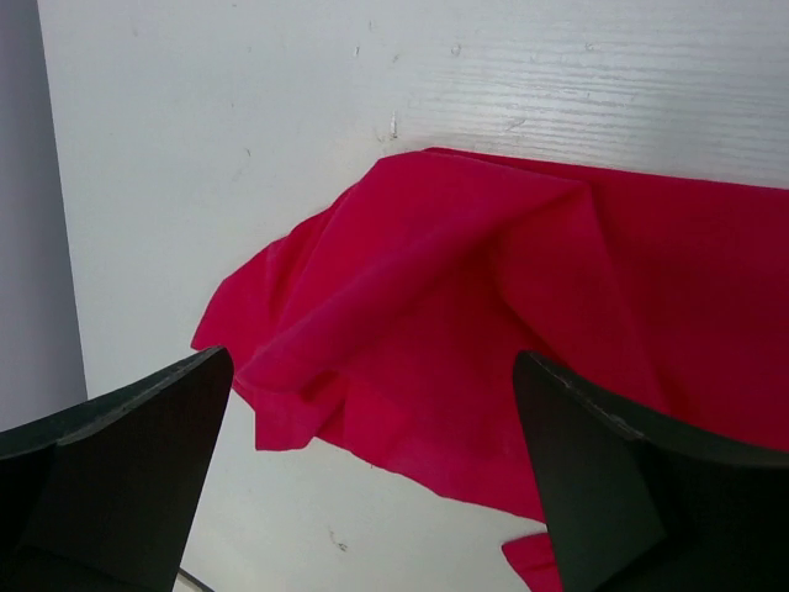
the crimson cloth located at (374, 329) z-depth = 24.0 centimetres
